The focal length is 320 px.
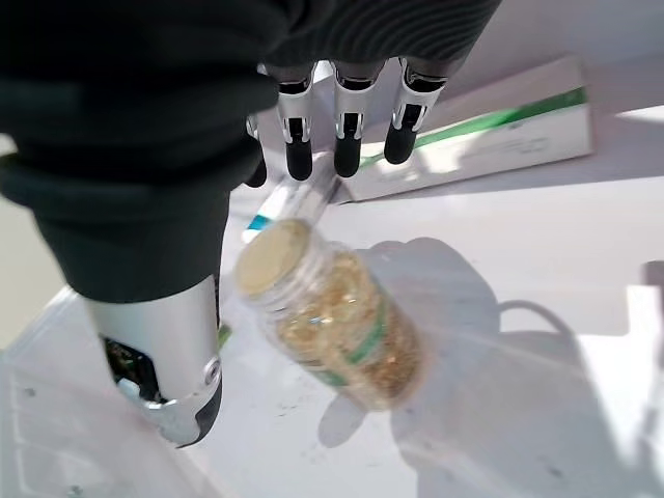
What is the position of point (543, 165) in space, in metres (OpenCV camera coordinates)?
(0.134, -0.052, 0.198)

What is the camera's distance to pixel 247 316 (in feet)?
0.84

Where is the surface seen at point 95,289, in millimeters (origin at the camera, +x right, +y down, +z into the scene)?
(-42, 7, 58)

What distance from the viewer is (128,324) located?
2.46 inches

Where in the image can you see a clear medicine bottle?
(332,316)

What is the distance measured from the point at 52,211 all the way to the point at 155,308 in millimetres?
23

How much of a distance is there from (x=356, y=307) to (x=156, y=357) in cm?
8.2

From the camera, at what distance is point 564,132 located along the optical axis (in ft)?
0.60

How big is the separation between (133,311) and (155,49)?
45 mm

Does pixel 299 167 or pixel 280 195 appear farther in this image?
pixel 280 195

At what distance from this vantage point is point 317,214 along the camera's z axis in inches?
11.50

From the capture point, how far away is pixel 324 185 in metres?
0.30

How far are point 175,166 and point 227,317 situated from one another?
0.765ft

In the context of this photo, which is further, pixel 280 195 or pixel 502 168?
pixel 280 195

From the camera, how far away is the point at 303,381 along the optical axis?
0.20 meters

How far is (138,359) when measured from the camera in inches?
2.64

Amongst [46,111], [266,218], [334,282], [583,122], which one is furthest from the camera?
[266,218]

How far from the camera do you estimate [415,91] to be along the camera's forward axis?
0.11 meters
